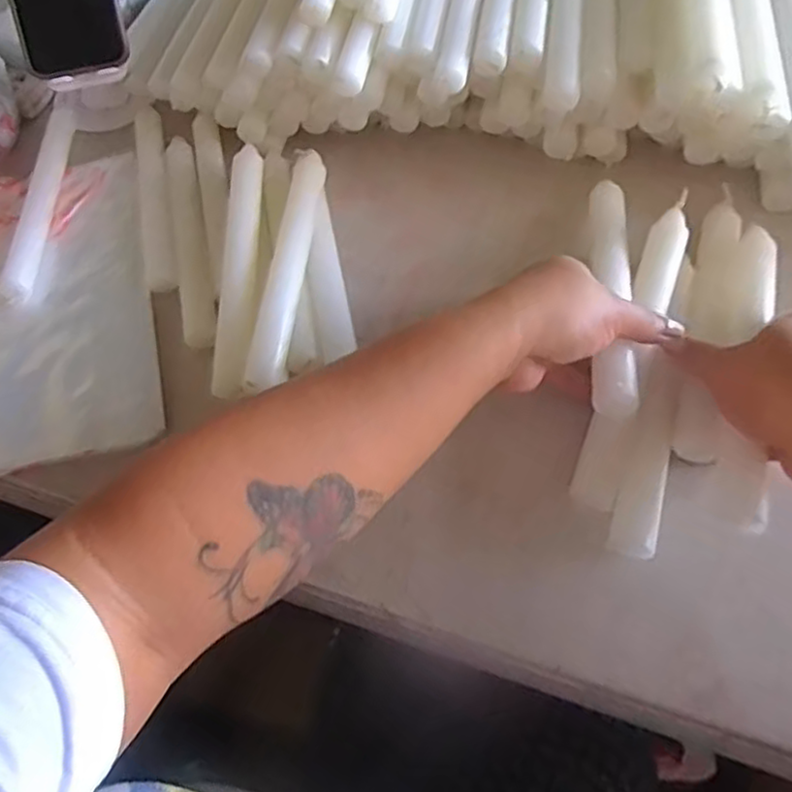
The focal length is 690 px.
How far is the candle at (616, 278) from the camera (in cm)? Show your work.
Edge pixels: (607, 180), (616, 420)
Physical size ≈ 14.6 cm
Size in the image = √((616 - 607)² + (420 - 180)²) = 240 px
Distance from the camera = focal length × physical size / size in the image = 690 × 14.6 / 240 = 42.0 cm
